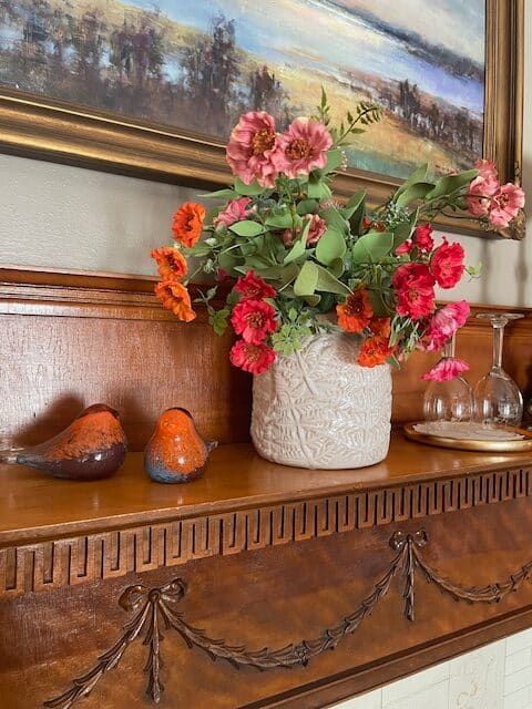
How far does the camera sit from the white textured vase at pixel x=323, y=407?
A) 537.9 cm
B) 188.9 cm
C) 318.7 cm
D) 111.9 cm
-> D) 111.9 cm
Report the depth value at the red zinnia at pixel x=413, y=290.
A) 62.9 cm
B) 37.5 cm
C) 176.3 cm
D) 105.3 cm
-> D) 105.3 cm
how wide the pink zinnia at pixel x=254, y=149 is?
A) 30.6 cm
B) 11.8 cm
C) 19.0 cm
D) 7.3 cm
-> D) 7.3 cm
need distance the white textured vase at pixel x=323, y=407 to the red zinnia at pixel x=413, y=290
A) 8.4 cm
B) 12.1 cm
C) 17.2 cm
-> C) 17.2 cm
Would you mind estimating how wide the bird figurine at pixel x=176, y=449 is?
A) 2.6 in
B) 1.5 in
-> A) 2.6 in
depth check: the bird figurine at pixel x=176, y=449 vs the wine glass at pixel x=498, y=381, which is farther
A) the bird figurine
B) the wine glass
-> B) the wine glass
